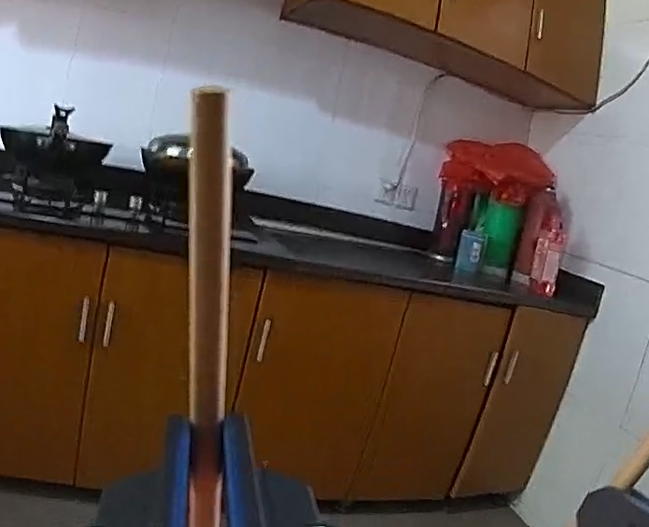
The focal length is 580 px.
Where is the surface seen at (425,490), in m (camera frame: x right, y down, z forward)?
(0.350, 0.720, 1.743)

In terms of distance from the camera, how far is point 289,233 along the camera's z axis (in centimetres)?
176.5

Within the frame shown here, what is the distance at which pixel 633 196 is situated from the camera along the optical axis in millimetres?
1744

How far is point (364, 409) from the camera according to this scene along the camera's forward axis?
1.58 meters

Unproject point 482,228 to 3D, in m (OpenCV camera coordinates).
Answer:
(0.583, -0.128, 2.053)

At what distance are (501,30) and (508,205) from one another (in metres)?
0.61

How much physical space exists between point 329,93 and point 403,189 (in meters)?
0.45

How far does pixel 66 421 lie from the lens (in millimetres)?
1279

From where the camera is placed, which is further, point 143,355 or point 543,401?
point 543,401

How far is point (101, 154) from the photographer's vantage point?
140.2 centimetres

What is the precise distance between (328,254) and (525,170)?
0.92 metres

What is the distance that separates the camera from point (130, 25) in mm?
1649

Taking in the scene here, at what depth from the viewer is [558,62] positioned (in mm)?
1830

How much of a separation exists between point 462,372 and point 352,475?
1.461 ft

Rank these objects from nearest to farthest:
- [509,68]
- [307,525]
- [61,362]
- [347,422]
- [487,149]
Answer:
[307,525], [61,362], [347,422], [509,68], [487,149]

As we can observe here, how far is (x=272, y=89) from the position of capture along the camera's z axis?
1864 millimetres

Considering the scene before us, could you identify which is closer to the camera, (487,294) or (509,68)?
(487,294)

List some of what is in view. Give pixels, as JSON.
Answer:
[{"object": "wooden chopstick", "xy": [211, 245]}]
